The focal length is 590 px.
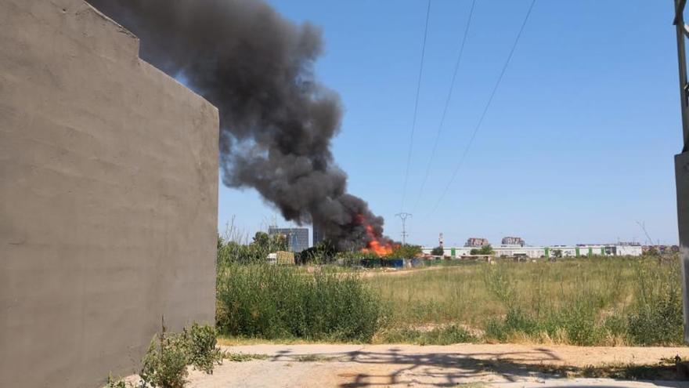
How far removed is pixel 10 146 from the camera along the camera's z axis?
15.8ft

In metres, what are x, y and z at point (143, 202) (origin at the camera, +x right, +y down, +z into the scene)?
(-2.38, 0.10, 6.98)

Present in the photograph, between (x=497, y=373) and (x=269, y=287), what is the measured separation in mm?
5760

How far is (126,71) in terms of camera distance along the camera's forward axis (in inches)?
264

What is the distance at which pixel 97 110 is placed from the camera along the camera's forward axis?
6.09 meters

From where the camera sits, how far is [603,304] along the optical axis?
1292 cm

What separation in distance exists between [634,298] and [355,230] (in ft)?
151

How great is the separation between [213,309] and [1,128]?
5.18 meters

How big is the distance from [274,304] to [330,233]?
142 feet

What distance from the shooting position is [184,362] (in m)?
6.31

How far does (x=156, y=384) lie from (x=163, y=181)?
2.59 meters

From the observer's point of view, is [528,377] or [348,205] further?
[348,205]

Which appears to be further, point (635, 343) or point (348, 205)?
point (348, 205)

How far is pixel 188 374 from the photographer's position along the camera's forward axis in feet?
23.1

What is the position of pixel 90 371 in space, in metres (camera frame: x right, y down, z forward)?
(-2.53, 1.77, 5.86)

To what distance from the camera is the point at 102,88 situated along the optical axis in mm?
6223

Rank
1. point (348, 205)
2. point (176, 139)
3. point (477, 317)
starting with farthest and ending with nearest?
point (348, 205), point (477, 317), point (176, 139)

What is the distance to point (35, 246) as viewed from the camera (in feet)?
16.6

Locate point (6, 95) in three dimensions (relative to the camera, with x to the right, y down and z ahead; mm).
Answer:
(-2759, -806, 4812)

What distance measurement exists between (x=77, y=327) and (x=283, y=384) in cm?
244

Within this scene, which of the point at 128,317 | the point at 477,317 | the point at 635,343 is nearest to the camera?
the point at 128,317

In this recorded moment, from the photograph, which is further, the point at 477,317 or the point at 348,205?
the point at 348,205

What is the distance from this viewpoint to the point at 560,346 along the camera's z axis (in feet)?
30.9
